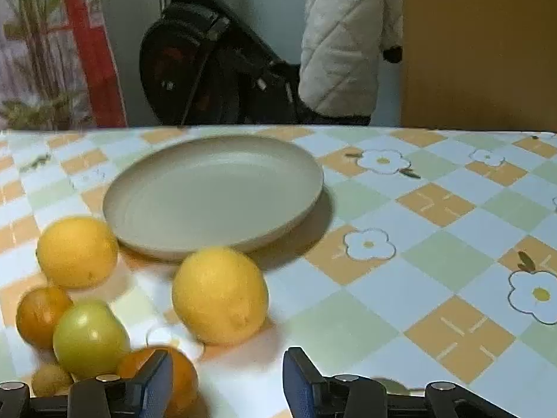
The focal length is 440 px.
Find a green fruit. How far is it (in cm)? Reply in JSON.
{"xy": [92, 342], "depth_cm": 24.2}
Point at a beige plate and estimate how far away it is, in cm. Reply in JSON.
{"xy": [240, 192], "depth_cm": 40.3}
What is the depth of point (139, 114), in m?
1.635
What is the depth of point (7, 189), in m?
0.498
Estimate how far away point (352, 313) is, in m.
0.279
